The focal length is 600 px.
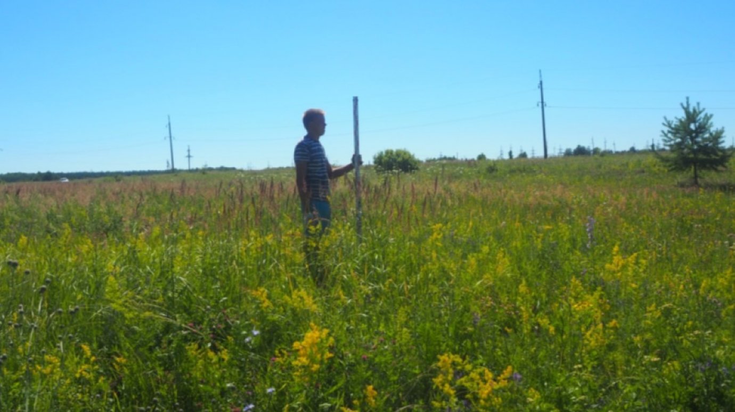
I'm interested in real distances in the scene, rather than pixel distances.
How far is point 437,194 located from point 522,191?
12.0 ft

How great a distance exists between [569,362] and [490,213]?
580cm

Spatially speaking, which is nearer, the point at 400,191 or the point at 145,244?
the point at 145,244

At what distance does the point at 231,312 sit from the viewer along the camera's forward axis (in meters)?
3.97

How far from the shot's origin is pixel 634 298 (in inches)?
154

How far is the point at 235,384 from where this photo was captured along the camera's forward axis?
3123mm

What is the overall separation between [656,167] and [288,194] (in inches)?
746

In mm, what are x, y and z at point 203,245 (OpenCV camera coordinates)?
(-1480, 353, 5410)

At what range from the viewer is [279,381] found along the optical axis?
3027mm

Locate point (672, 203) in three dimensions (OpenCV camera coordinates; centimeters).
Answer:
(572, -4, 1127)

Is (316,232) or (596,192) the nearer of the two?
(316,232)

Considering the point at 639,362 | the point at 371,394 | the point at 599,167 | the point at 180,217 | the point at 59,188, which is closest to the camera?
the point at 371,394

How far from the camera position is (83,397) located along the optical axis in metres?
2.92

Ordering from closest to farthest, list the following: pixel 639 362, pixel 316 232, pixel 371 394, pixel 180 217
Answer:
pixel 371 394, pixel 639 362, pixel 316 232, pixel 180 217

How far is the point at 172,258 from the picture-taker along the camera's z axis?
4500mm

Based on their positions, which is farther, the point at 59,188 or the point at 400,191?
the point at 59,188

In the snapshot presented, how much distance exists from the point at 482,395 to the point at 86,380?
2.05m

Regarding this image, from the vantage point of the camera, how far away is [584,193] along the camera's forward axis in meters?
13.2

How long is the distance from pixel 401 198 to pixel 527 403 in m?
6.18

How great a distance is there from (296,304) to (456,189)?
30.7 feet

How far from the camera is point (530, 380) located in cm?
297

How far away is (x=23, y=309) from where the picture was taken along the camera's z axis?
11.8 feet

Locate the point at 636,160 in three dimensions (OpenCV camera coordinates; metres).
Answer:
(12.76, -2.16, 28.47)
